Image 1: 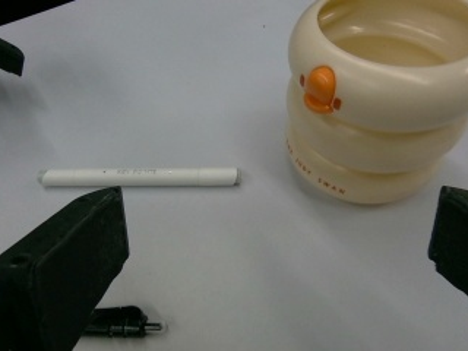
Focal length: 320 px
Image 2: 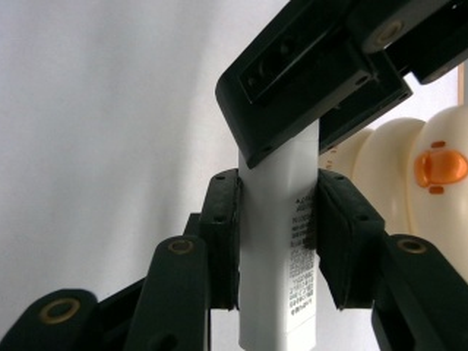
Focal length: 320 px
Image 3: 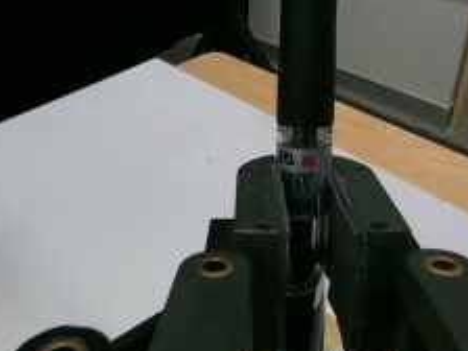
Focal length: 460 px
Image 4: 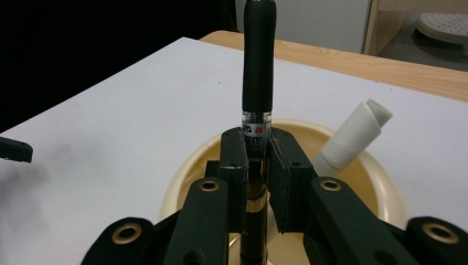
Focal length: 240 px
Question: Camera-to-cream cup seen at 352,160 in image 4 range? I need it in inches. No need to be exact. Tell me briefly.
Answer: Depth: 4 inches.

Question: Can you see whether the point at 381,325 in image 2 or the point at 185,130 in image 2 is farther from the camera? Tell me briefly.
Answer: The point at 185,130 in image 2, by depth.

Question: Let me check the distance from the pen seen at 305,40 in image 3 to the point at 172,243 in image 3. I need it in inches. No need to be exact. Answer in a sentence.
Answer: I'd say 11 inches.

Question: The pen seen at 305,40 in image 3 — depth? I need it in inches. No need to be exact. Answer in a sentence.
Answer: The pen seen at 305,40 in image 3 sits about 3 inches away.

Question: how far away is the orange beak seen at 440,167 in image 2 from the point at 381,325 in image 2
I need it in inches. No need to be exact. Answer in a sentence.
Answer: It's about 4 inches.

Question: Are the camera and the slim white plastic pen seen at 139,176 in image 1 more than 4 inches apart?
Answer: yes

